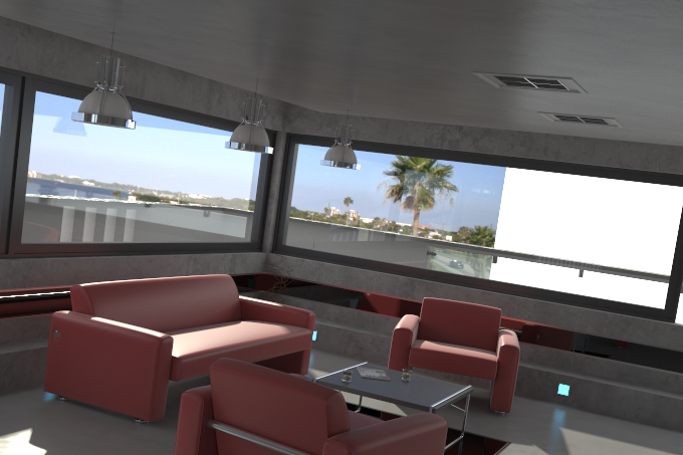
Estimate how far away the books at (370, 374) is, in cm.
723.3
